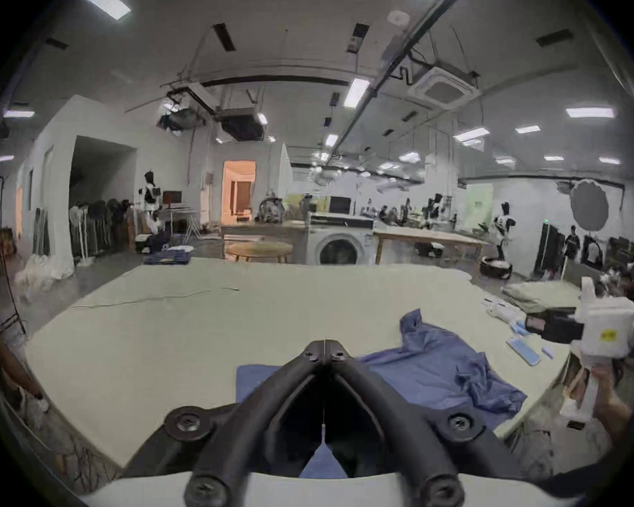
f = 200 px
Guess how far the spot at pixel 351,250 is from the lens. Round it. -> 6 feet
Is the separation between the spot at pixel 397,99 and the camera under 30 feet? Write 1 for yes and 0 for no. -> 1
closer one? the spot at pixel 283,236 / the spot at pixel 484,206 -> The spot at pixel 283,236
